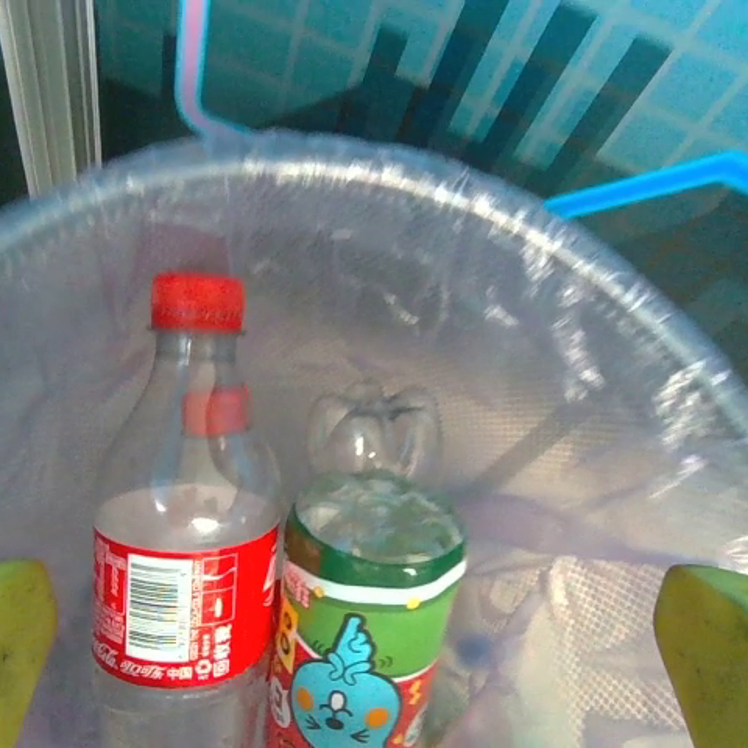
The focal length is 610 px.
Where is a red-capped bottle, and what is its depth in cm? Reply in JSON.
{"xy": [190, 515], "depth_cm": 18.3}
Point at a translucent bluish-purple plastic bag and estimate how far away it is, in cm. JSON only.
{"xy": [613, 455], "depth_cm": 21.9}
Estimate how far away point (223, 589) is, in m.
0.187
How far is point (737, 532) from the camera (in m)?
0.183
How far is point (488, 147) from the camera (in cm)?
36.5
